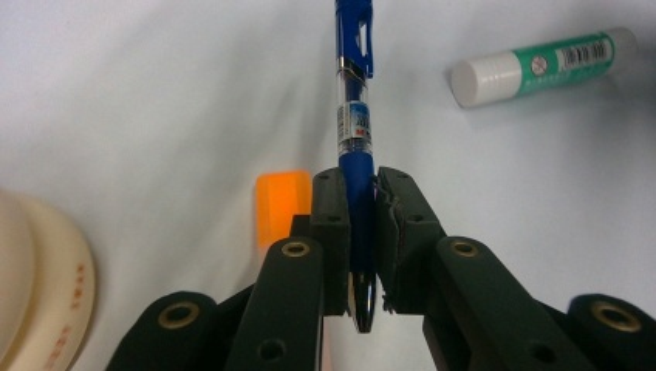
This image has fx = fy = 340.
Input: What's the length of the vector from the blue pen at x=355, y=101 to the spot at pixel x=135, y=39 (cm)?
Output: Approximately 18.3 centimeters.
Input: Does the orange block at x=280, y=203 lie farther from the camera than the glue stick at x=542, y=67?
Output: No.
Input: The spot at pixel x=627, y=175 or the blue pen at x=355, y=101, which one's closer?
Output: Pretty sure it's the blue pen at x=355, y=101.
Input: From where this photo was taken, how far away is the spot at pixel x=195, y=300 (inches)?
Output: I'd say 2.4 inches.
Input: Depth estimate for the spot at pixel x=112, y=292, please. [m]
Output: Approximately 0.151 meters.
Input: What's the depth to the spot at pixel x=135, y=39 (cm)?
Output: About 21.2 centimeters.
